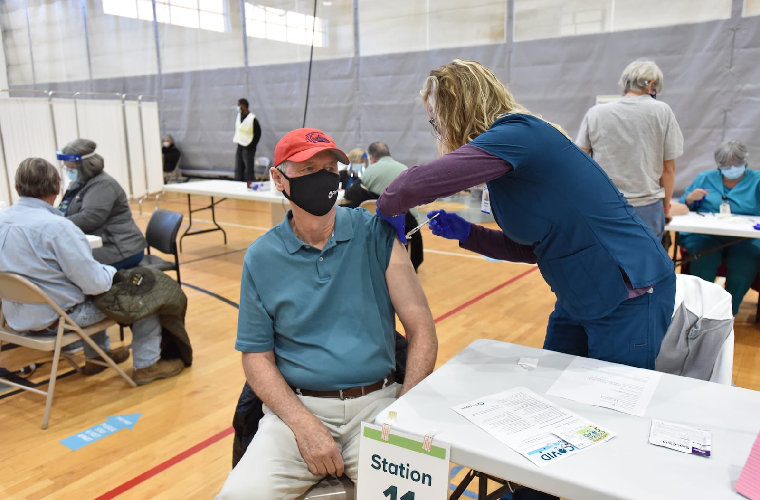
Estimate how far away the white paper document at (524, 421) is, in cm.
106.4
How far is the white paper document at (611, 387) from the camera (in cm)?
122.9
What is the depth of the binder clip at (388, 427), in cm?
105.7
